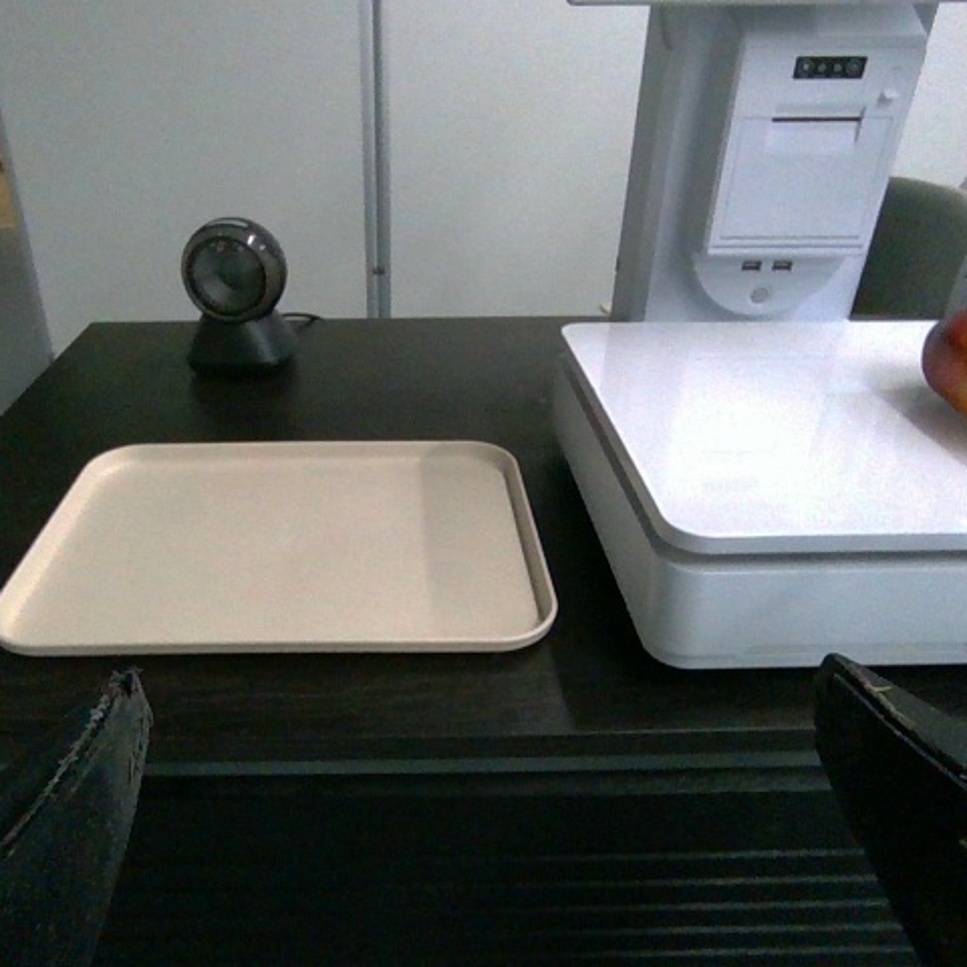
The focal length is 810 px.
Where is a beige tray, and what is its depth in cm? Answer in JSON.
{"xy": [180, 548], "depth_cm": 49.7}
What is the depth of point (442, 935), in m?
0.419
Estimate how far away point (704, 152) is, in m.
0.585
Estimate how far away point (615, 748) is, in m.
0.373
